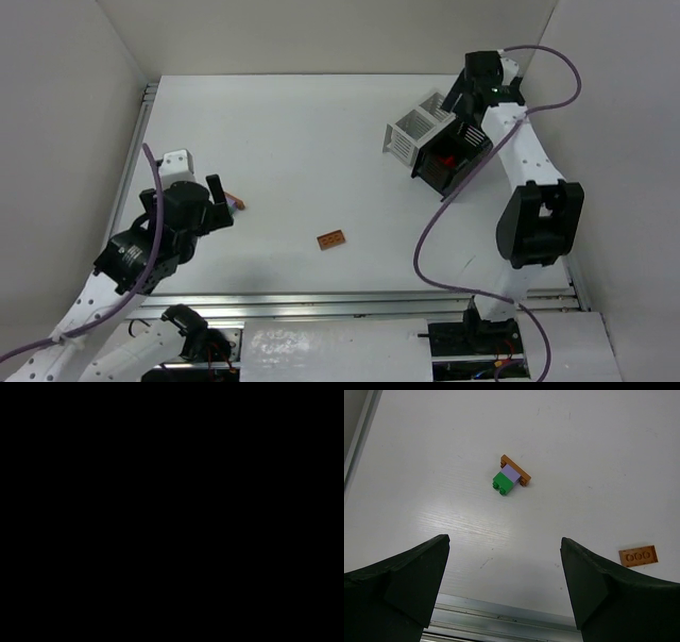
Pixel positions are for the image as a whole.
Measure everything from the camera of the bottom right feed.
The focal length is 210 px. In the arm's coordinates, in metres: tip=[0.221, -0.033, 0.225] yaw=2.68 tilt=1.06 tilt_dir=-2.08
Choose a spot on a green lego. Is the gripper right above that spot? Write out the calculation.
Green lego: pixel (504, 482)
Going straight down, the gripper lands at: (498, 548)
Offset right in the image ~ 0.007 m
Offset up in the image ~ 0.110 m
Image right, in the arm's axes = (cos(yaw), sin(yaw)) = (cos(2.68), sin(2.68)) = (-0.895, 0.445)
Image up, in the arm's axes = (-sin(yaw), cos(yaw)) = (-0.445, -0.895)
Move = offset right * image right + offset up * image up = 0.007 * (-0.895, 0.445) + 0.110 * (-0.445, -0.895) = (-0.055, -0.095) m
Target = tip + move = (0.221, -0.033) + (-0.055, -0.095) = (0.166, -0.128) m
Length of the move = sqrt((-0.055)**2 + (-0.095)**2) = 0.110 m
Lined up (within 0.02 m)? 0.110 >= 0.02, so no
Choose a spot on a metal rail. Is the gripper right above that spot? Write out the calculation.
Metal rail: pixel (502, 618)
Going straight down, the gripper lands at: (498, 548)
Offset right in the image ~ 0.009 m
Offset up in the image ~ -0.119 m
Image right, in the arm's axes = (cos(yaw), sin(yaw)) = (cos(2.68), sin(2.68)) = (-0.895, 0.445)
Image up, in the arm's axes = (-sin(yaw), cos(yaw)) = (-0.445, -0.895)
Move = offset right * image right + offset up * image up = 0.009 * (-0.895, 0.445) + (-0.119) * (-0.445, -0.895) = (0.045, 0.111) m
Target = tip + move = (0.221, -0.033) + (0.045, 0.111) = (0.266, 0.078) m
Length of the move = sqrt(0.045**2 + 0.111**2) = 0.120 m
Lined up (within 0.02 m)? 0.120 >= 0.02, so no
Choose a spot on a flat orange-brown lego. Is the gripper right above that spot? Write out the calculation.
Flat orange-brown lego: pixel (638, 556)
Going straight down, the gripper lands at: (498, 548)
Offset right in the image ~ 0.254 m
Offset up in the image ~ -0.011 m
Image right, in the arm's axes = (cos(yaw), sin(yaw)) = (cos(2.68), sin(2.68)) = (-0.895, 0.445)
Image up, in the arm's axes = (-sin(yaw), cos(yaw)) = (-0.445, -0.895)
Move = offset right * image right + offset up * image up = 0.254 * (-0.895, 0.445) + (-0.011) * (-0.445, -0.895) = (-0.222, 0.123) m
Target = tip + move = (0.221, -0.033) + (-0.222, 0.123) = (-0.001, 0.090) m
Length of the move = sqrt((-0.222)**2 + 0.123**2) = 0.254 m
Lined up (within 0.02 m)? 0.254 >= 0.02, so no
